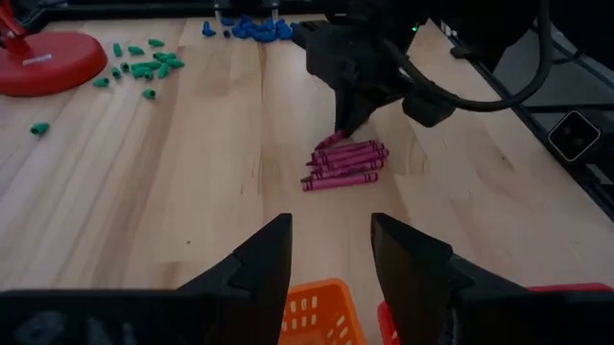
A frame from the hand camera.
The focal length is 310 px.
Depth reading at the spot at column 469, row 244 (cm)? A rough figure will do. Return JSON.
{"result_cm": 28}

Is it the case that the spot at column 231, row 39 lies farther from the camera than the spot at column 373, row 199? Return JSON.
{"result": true}

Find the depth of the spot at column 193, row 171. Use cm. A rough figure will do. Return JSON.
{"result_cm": 33}

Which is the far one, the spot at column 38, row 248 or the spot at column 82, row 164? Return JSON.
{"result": "spot at column 82, row 164"}

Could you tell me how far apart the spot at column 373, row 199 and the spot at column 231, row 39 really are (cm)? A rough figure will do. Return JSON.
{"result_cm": 40}

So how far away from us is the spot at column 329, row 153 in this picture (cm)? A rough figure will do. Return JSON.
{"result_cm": 35}

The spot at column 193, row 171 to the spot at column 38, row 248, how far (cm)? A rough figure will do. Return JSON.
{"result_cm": 15}

